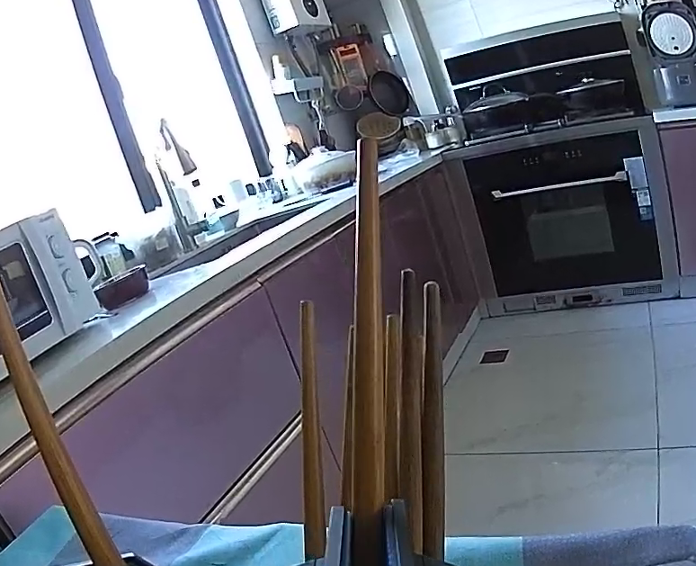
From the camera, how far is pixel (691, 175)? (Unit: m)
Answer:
1.85 metres or so.
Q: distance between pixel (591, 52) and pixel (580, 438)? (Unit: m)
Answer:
My estimate is 1.72 metres.
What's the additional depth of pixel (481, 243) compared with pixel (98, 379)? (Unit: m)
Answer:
1.55 metres, approximately.
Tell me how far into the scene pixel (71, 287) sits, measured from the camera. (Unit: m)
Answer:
Looks like 0.96 metres.
